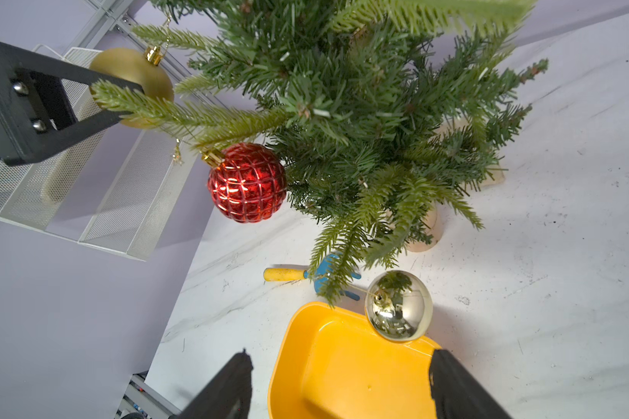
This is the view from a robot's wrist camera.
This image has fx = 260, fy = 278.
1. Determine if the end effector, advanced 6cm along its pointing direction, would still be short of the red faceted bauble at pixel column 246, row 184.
Yep.
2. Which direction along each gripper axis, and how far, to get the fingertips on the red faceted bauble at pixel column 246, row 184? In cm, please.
Left: 6.6cm, up: 2.7cm and forward: 11.0cm.
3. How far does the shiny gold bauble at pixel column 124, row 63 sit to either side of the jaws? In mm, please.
Left: 173mm.
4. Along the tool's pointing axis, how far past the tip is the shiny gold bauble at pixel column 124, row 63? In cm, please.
17.1cm.
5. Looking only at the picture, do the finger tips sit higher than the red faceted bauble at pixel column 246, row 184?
Nope.
